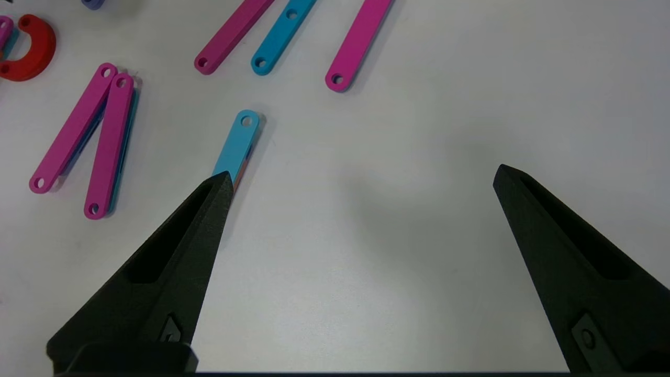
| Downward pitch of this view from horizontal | 76 degrees |
